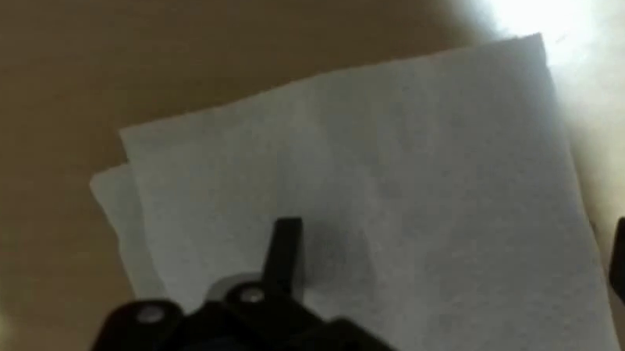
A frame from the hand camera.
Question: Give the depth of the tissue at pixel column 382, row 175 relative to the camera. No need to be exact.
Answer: 173 mm

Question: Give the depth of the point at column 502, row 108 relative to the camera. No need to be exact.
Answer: 171 mm

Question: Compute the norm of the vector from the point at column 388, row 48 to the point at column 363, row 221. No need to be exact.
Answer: 53 mm

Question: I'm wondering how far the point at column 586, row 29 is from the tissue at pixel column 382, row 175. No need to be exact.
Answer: 77 mm

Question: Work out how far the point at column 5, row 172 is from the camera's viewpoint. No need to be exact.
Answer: 184 mm

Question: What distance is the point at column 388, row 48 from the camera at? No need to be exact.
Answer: 174 mm

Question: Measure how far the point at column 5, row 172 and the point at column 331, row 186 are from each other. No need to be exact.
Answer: 101 mm

